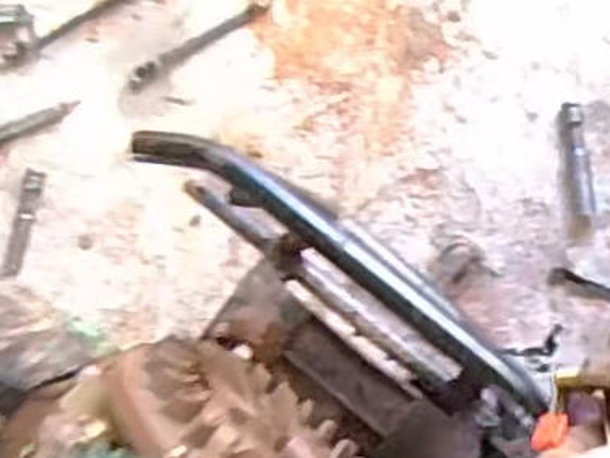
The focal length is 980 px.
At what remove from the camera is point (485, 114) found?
1099 mm

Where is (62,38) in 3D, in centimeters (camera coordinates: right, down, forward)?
(-30.0, -23.6, 122.1)

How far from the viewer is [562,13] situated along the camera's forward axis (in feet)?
3.556

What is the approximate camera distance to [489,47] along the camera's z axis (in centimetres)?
110.1

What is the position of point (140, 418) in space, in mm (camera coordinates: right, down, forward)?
(-100, 115, 601)

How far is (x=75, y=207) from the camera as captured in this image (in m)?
1.210

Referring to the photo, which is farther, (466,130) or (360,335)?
(466,130)

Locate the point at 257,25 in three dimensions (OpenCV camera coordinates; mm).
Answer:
(-56, -240, 1157)

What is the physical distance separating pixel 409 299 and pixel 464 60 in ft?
1.905

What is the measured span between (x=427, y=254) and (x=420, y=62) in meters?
0.221

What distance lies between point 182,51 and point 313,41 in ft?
0.530

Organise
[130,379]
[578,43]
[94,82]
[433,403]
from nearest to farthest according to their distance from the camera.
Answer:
[130,379]
[433,403]
[578,43]
[94,82]

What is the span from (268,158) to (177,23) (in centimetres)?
19.7

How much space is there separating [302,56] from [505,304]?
37.1 centimetres

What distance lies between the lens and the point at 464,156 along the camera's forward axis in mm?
1104

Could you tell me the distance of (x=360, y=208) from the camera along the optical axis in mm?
1135

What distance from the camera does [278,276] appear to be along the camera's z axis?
2.666ft

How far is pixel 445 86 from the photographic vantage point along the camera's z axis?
111.1 cm

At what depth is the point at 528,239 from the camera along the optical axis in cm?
110.6

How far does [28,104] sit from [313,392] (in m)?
0.598

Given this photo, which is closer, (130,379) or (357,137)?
(130,379)

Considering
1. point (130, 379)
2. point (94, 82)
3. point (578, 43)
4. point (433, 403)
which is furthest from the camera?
point (94, 82)

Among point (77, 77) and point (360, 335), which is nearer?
point (360, 335)
